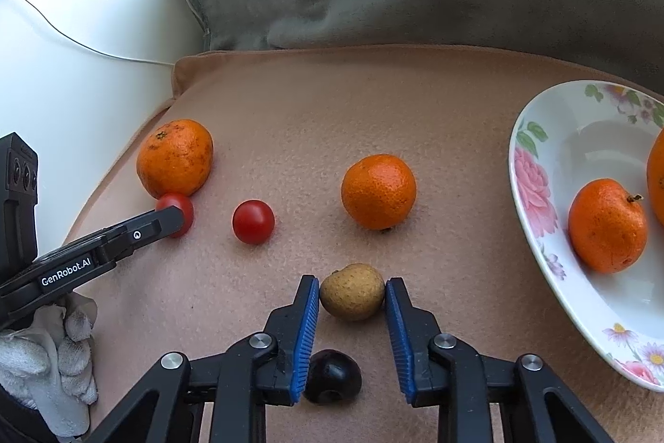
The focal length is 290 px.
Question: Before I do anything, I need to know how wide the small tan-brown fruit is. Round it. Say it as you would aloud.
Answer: three centimetres

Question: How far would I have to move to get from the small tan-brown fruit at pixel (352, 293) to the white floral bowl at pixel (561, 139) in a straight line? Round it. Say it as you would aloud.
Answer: thirteen centimetres

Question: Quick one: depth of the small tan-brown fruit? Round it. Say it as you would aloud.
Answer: eleven centimetres

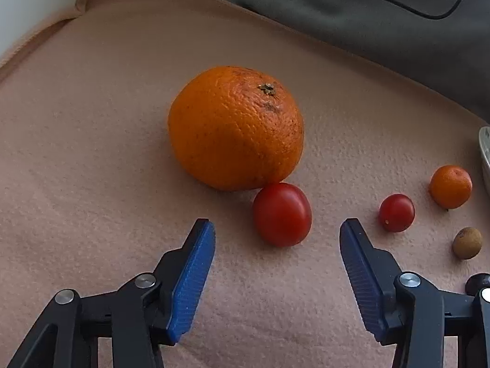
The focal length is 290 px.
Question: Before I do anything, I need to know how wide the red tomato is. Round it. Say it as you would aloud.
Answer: three centimetres

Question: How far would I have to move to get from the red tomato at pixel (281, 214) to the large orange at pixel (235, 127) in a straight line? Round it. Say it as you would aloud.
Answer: five centimetres

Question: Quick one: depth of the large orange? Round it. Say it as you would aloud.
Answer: thirteen centimetres

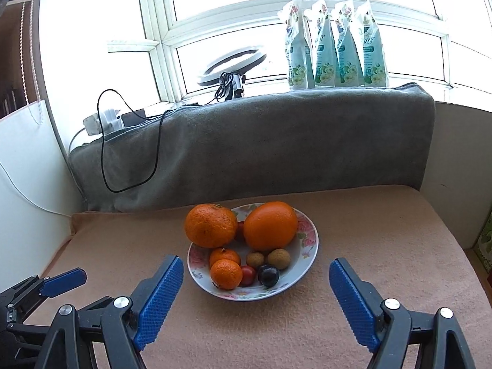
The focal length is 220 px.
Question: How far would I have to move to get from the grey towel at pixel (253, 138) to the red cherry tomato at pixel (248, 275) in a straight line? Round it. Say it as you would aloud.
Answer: twenty centimetres

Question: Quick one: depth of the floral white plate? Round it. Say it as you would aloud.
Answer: twenty-five centimetres

